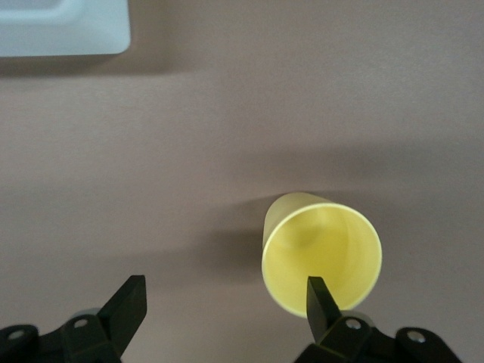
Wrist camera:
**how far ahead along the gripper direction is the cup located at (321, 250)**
8.7 centimetres

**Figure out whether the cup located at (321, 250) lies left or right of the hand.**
right

